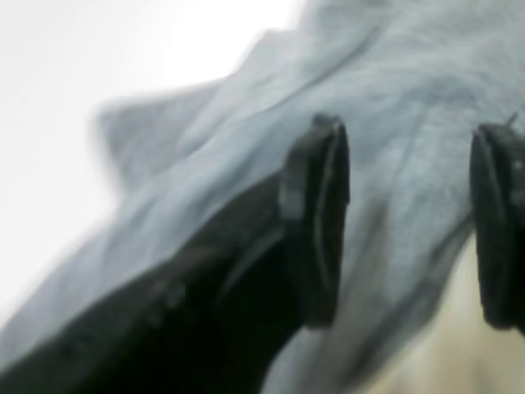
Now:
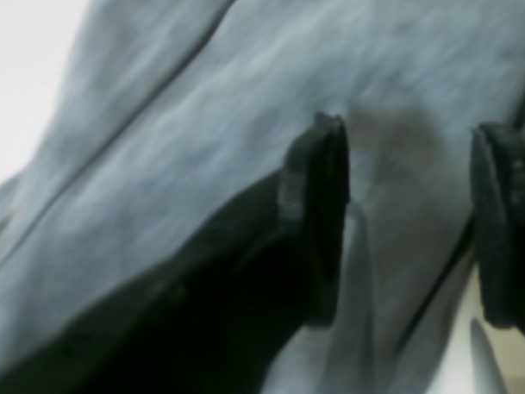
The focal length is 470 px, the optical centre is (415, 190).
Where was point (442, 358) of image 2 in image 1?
[452, 259]
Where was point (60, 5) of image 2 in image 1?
out of view
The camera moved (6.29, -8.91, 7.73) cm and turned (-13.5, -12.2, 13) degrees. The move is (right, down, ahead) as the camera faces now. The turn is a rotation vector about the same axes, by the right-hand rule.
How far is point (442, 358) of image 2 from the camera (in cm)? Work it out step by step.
Match in image 1: (452, 259)
Lens distortion: small
Corrected for the turn = (452, 259) rotated by (13.5, 12.2, -13) degrees = (558, 127)
Shift in y = 127 − 358 = -231 px
Pixels from centre = 127 − 190 = -63 px
Depth = (focal length × move down − pixels from centre × move ahead) / shift = (470 × (-8.91) − (-63) × 7.73) / (-231) = (-4187.7 − (-486.99)) / (-231) = -3700.71 / (-231) = 16.0 cm
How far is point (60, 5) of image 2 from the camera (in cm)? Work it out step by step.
Match in image 1: out of view, so can't triangulate
Depth by eye ≈ 18.2 cm
